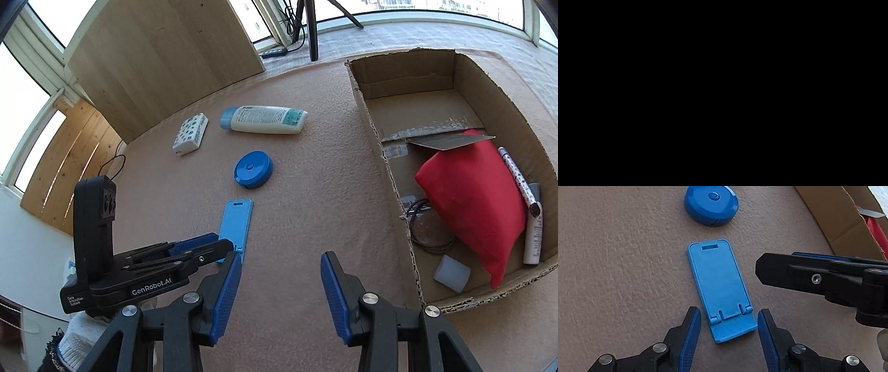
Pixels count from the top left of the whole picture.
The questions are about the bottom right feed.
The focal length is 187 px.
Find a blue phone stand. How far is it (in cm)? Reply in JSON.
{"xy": [721, 290], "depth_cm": 13.6}
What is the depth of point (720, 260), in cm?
14.6
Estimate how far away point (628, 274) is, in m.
0.118
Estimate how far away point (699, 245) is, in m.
0.145
